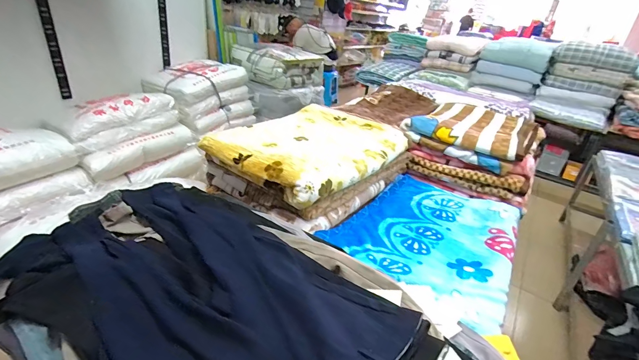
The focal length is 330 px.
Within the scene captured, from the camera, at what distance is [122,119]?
5.695 feet

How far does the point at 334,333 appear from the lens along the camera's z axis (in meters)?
0.53

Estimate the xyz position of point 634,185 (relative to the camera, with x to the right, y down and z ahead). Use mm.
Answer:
(1605, 29, 1664)

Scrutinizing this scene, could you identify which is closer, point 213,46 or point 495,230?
point 495,230

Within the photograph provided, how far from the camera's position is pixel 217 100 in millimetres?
2190

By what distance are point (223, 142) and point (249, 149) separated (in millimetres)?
85

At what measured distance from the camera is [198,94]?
1.99 m

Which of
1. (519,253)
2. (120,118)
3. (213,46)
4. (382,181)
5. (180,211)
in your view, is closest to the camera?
(180,211)

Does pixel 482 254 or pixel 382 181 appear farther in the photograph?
pixel 382 181

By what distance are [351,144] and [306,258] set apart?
2.013 ft

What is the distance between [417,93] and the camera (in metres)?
2.08

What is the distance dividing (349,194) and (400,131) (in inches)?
18.69

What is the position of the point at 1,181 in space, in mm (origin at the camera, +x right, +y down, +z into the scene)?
(-1370, 8, 1408)

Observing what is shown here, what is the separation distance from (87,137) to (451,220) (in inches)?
68.26

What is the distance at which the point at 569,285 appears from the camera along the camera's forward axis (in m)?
1.57

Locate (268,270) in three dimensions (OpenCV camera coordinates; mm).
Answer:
(-100, 175, 632)

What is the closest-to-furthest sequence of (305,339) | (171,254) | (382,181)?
(305,339), (171,254), (382,181)

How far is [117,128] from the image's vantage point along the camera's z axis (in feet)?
5.67

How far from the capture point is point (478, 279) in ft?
2.87

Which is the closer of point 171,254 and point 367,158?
point 171,254

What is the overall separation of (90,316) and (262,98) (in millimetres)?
2057

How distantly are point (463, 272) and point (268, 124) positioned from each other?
2.786 feet

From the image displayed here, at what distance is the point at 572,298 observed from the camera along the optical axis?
5.002 feet
